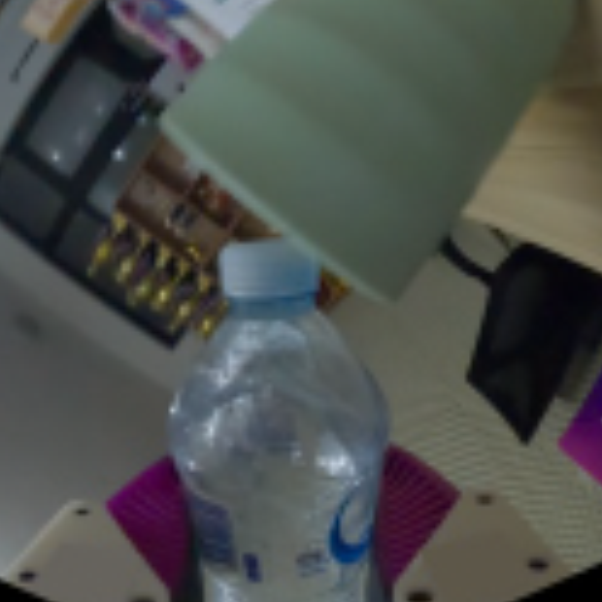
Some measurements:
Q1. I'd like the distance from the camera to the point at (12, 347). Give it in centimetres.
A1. 265.1

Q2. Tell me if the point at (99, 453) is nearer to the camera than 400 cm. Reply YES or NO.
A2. YES

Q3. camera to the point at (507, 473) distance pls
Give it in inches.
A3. 53.3

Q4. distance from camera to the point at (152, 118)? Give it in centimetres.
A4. 302.8

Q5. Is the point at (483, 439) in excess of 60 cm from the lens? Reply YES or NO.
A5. YES

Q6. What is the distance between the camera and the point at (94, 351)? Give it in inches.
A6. 135.0

